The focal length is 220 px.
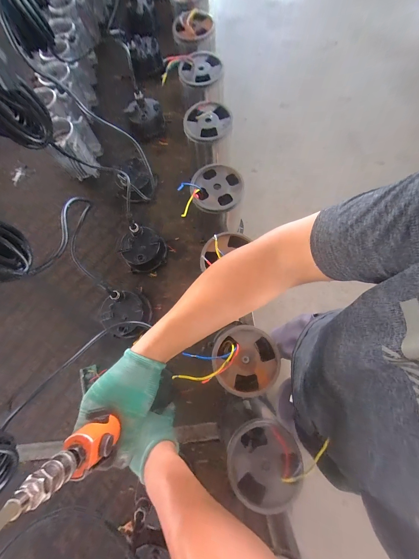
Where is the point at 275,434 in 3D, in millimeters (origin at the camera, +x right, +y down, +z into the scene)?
(104, 245, 342)

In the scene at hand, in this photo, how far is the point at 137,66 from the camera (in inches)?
30.82

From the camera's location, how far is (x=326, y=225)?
254mm

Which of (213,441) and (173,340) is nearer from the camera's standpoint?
(173,340)

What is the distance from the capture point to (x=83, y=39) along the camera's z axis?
747mm

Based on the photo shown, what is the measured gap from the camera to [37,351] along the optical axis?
1.910 ft

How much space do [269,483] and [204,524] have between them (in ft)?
0.452

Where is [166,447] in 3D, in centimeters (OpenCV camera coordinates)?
(-7.3, 28.3, 36.5)

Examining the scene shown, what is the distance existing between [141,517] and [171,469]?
20.6 cm

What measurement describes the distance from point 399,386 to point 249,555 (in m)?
0.228

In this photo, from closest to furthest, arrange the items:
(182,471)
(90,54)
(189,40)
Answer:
(182,471)
(189,40)
(90,54)

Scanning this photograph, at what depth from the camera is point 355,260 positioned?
0.232 m

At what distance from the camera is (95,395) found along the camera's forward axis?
0.268 m

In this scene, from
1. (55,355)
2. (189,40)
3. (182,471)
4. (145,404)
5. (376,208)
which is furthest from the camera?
(189,40)

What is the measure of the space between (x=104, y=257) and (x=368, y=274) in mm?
636

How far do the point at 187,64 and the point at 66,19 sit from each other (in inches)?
21.90

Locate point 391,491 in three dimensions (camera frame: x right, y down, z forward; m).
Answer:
(0.165, 0.192, 0.196)

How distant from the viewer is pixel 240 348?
385 mm

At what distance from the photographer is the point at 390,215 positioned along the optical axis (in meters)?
0.205

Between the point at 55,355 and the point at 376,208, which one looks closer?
the point at 376,208

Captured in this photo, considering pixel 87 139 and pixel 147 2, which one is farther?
pixel 147 2

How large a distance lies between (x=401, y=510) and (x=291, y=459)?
0.180 meters

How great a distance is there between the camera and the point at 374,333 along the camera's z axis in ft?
0.763
